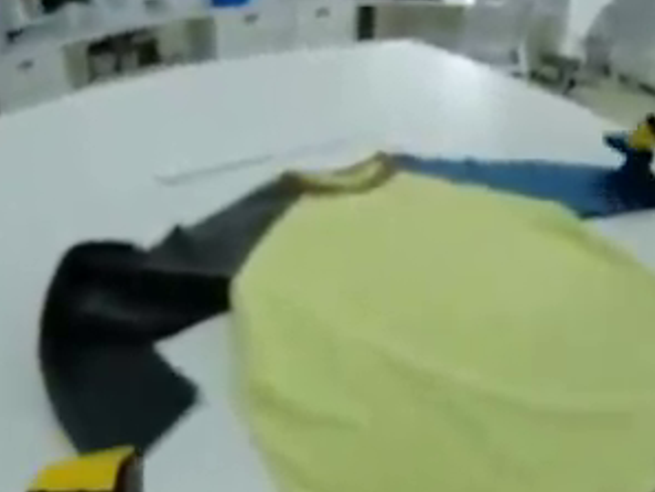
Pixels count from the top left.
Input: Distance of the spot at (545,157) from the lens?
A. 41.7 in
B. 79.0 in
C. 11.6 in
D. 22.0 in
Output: D
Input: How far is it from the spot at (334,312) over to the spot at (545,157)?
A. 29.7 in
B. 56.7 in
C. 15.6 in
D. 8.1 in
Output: C
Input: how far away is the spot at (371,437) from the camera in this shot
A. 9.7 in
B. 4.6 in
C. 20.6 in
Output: A
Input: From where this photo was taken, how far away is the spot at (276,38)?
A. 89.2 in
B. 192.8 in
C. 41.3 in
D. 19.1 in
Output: A
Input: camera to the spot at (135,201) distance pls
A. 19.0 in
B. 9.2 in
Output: A
